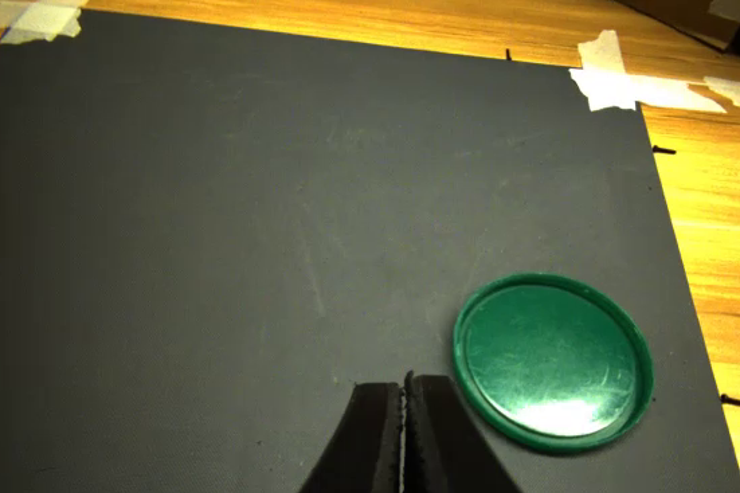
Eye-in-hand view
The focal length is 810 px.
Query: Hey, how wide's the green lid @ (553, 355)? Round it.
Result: 7 centimeters
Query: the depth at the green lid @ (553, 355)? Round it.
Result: 30 centimeters
